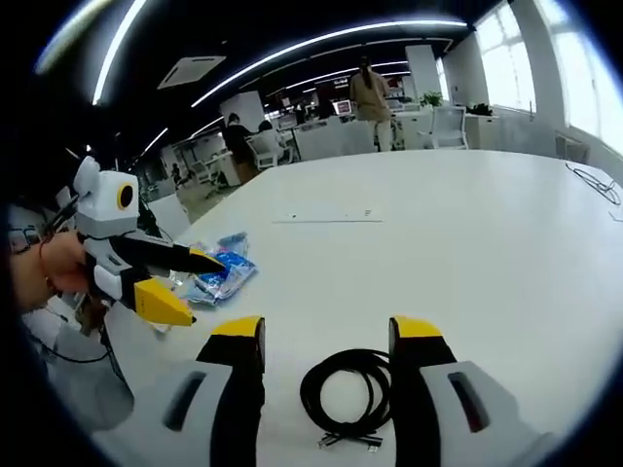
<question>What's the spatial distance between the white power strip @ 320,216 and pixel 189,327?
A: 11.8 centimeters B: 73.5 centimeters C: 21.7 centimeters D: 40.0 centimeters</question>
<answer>D: 40.0 centimeters</answer>
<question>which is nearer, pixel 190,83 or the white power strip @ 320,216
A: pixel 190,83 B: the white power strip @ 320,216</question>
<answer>B: the white power strip @ 320,216</answer>
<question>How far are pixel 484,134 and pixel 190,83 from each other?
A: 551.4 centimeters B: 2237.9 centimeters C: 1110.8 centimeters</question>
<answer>A: 551.4 centimeters</answer>
